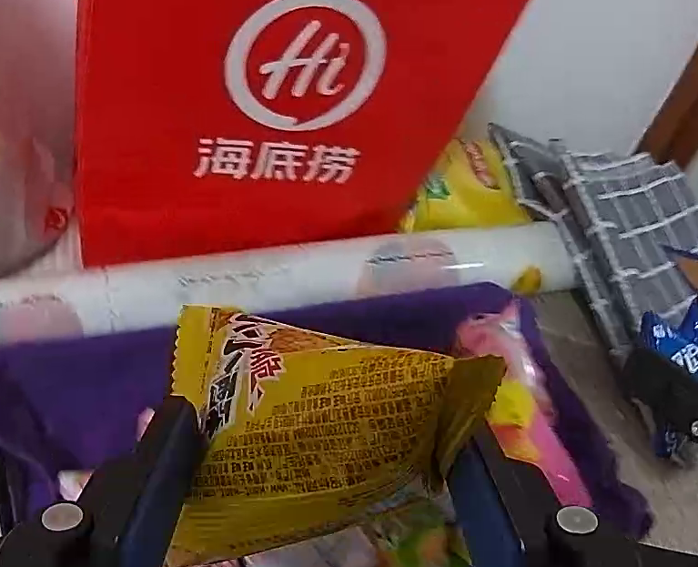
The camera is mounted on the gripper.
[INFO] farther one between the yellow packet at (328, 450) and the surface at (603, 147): the surface at (603, 147)
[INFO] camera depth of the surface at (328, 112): 29.9cm
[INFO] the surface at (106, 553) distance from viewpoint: 6.8cm
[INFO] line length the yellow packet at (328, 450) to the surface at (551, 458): 20.4cm
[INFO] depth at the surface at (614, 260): 40.8cm
